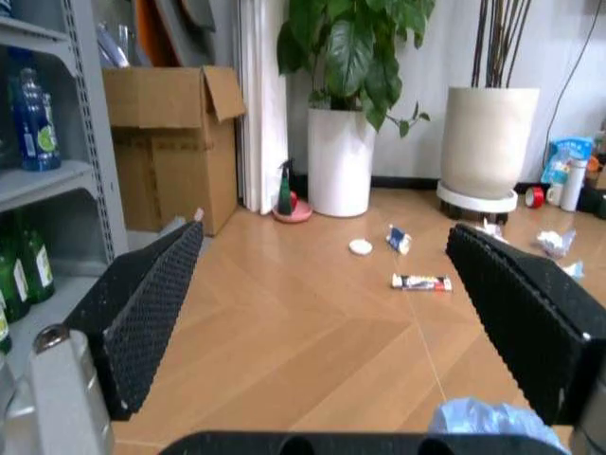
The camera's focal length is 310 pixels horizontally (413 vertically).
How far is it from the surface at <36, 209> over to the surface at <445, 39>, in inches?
79.6 in
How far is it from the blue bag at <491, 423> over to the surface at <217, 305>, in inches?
30.5 in
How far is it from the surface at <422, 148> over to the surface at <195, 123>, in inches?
56.0 in
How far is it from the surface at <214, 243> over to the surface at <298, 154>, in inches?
33.9 in
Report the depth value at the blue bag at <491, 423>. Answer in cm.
33.2 cm
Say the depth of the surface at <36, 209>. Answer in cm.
86.8 cm
